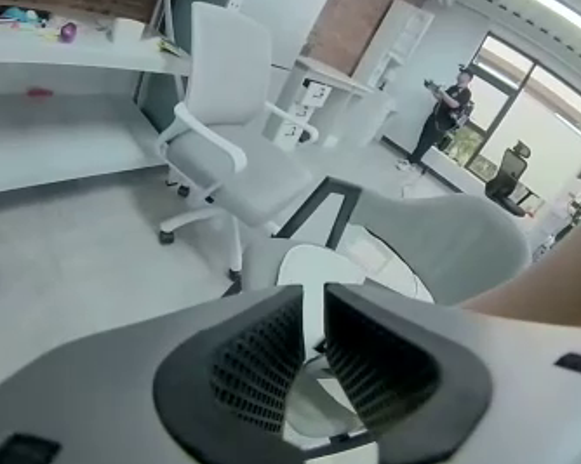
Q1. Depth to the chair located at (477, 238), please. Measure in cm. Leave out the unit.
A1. 57.9

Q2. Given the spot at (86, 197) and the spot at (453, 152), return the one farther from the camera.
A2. spot at (453, 152)

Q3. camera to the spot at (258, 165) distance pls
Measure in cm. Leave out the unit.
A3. 96.8

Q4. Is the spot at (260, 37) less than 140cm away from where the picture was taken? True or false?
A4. true

